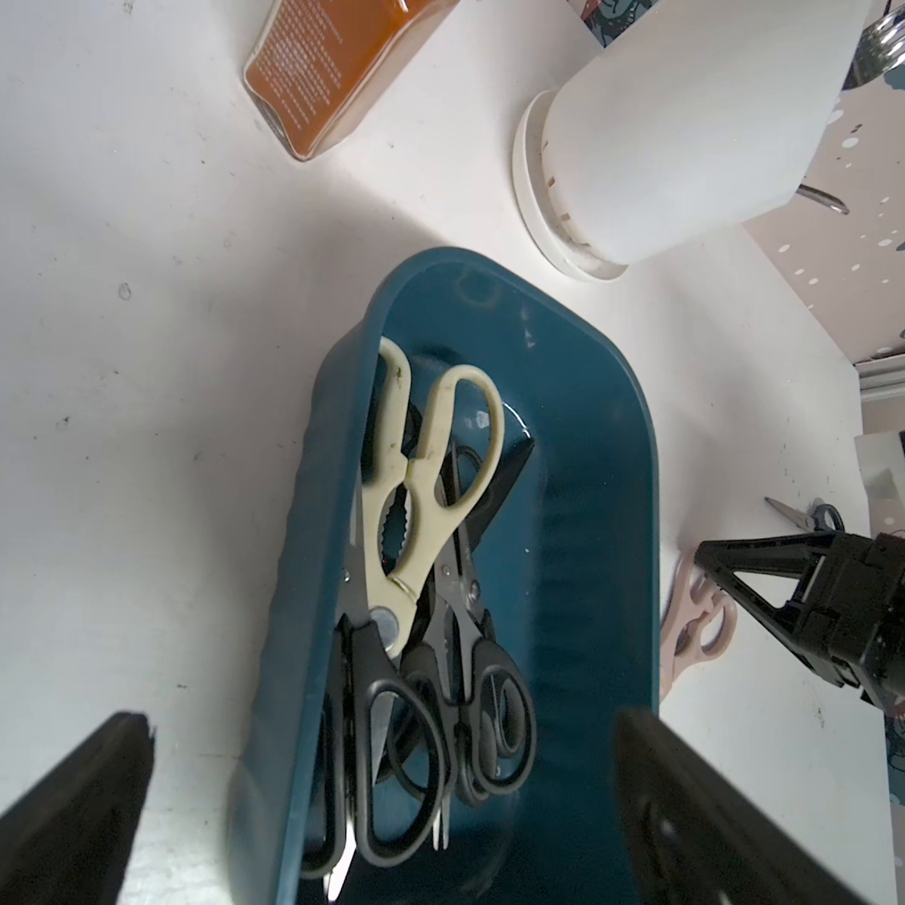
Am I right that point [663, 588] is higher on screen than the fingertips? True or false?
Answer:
true
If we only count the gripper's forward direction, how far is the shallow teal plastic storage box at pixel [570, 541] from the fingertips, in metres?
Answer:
0.147 m
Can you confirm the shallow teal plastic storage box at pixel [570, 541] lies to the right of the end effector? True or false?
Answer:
true
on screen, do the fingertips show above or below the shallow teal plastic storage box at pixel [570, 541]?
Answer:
below
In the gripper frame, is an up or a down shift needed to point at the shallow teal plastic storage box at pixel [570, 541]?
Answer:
down
